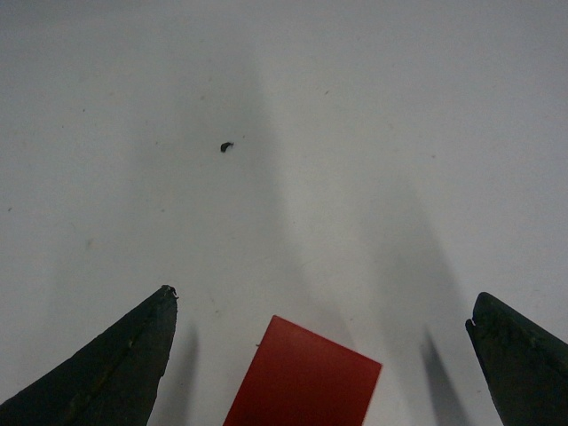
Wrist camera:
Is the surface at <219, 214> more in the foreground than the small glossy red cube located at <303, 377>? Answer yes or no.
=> No
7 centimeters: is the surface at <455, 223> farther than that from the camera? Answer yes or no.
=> Yes
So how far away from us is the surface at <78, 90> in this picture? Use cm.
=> Maybe 18.5 centimeters.
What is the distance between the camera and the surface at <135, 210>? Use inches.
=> It's roughly 6.2 inches from the lens.
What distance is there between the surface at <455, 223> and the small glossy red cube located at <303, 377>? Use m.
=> approx 0.096 meters
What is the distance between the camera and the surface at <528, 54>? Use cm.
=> It's 18.8 centimeters away.
